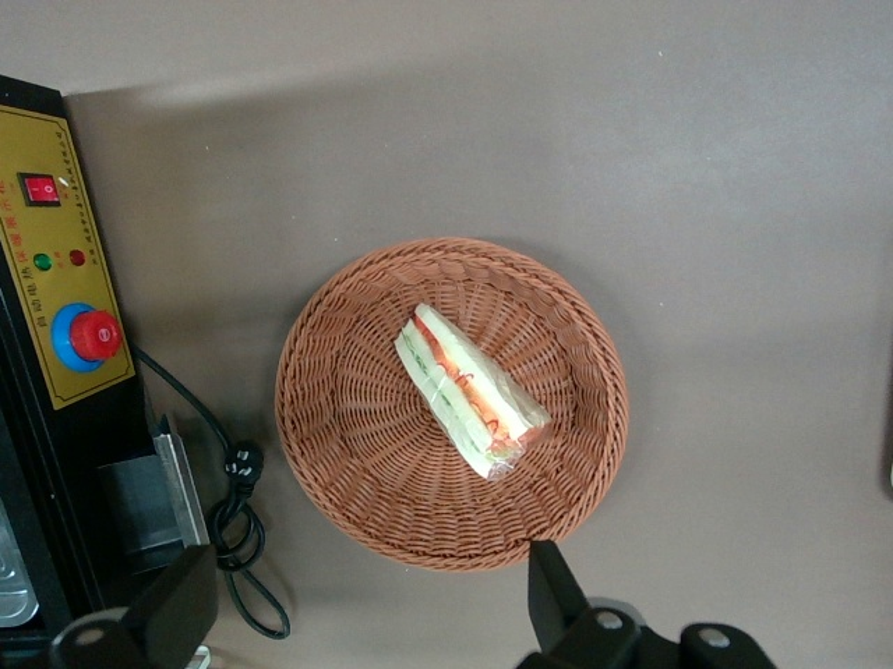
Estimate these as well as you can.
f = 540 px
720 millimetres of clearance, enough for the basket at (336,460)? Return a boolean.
true
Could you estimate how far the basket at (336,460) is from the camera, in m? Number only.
0.485
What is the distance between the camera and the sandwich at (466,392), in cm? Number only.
42.8
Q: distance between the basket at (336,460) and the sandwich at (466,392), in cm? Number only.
14.4
